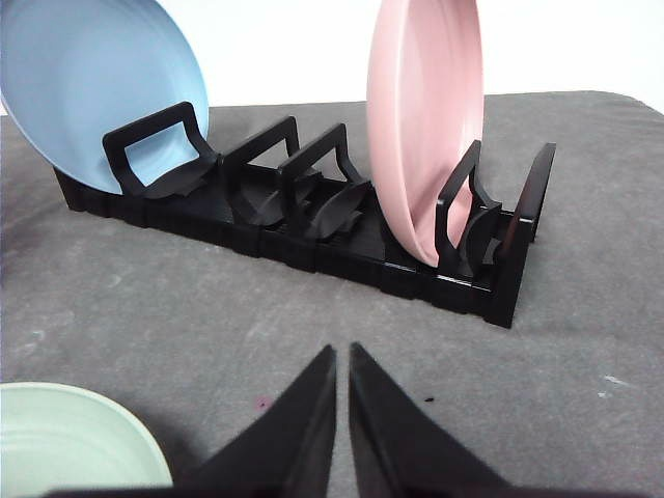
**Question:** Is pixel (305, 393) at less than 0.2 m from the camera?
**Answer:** yep

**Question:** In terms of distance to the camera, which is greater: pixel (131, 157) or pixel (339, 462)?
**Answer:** It's pixel (131, 157).

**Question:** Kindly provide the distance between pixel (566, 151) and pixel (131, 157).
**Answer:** I'd say 0.444 m.

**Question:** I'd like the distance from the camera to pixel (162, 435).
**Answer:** Roughly 0.237 m from the viewpoint.

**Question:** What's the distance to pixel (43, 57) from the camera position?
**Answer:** Its depth is about 0.375 m.

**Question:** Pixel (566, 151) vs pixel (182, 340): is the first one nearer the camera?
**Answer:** nope

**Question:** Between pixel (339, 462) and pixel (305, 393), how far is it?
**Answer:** Approximately 0.159 m.

